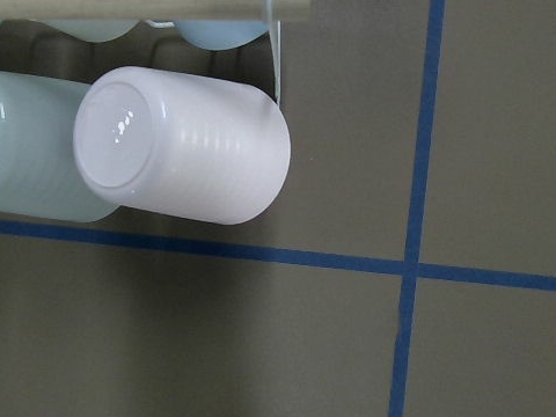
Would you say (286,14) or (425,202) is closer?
(286,14)

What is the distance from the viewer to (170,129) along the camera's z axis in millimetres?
209

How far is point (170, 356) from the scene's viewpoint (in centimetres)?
37.3

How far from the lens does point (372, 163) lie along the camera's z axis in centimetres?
36.9

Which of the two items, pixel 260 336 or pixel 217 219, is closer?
pixel 217 219

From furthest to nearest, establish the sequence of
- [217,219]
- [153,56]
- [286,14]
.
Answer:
[153,56], [217,219], [286,14]

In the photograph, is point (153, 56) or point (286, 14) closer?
point (286, 14)

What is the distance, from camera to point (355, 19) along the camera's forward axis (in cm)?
36.6

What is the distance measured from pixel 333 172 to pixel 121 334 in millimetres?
185

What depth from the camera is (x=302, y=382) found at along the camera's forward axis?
0.374m

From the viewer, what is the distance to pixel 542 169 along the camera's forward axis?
36.9 centimetres

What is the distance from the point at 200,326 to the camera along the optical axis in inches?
14.68

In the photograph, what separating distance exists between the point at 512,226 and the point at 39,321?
33.2 cm

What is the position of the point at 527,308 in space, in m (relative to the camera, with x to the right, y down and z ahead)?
(0.168, 0.067, 0.372)

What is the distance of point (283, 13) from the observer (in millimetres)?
191

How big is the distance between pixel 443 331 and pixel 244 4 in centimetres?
27.1

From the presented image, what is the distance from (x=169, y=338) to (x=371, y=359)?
5.48 inches

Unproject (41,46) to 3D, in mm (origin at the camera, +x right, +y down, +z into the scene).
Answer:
(-165, -113, 362)

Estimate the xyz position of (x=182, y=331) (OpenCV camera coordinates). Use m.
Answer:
(-0.066, 0.086, 0.373)

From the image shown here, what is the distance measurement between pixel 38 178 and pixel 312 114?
0.199 meters

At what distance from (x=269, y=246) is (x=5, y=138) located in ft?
0.653

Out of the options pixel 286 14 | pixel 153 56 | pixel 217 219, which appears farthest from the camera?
pixel 153 56

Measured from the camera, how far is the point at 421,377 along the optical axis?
37.4cm
